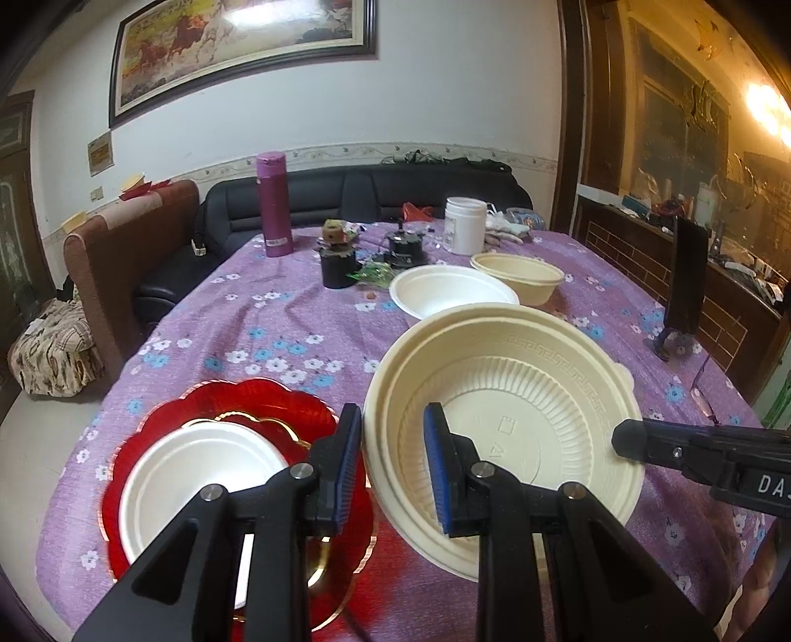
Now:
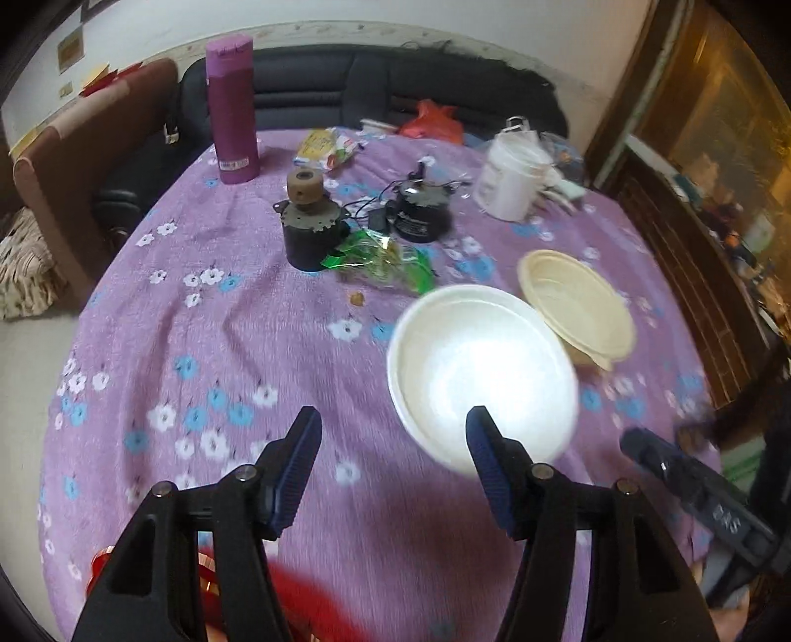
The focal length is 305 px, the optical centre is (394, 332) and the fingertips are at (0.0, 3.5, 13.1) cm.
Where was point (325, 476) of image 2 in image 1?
[357, 370]
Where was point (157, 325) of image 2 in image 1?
[235, 313]
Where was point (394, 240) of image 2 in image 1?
[391, 268]
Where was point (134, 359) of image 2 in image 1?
[217, 329]
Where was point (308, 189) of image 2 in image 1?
[335, 234]
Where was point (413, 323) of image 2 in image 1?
[402, 282]
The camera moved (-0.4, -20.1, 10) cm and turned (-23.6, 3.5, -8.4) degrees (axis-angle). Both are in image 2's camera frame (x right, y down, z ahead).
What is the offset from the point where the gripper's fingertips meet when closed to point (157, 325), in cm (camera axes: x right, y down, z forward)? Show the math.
In image 1: (235, 313)
Lens distortion: noticeable, but triangulation still works here
Without the rotation = (235, 313) rotated by (23.6, -3.5, 8.4) degrees = (201, 142)
Shift in y = 142 - 325 = -183 px
Pixels from centre = 142 - 332 = -190 px
Depth = (focal length * move down - pixels from centre * move ahead) / shift = (305 * (-20.1) - (-190) * 10) / (-183) = (-6130.5 - (-1900)) / (-183) = -4230.5 / (-183) = 23.1 cm
Right of the camera ≈ -23.2 cm
Down from the camera ≈ -0.8 cm
From the fingertips = (right, down, depth) - fingertips = (-23.2, -0.8, 23.1) - (0.0, 3.5, 13.1) = (-23.2, -4.3, 10.0) cm
Between the fingers? no
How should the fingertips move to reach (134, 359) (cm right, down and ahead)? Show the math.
In image 1: (217, 329)
Lens distortion: too large to triangulate
Depth ≈ 20.0 cm
Right of the camera ≈ -23.6 cm
Down from the camera ≈ 2.4 cm
From the fingertips = (right, down, depth) - fingertips = (-23.6, 2.4, 20.0) - (0.0, 3.5, 13.1) = (-23.6, -1.1, 6.9) cm
Between the fingers? no
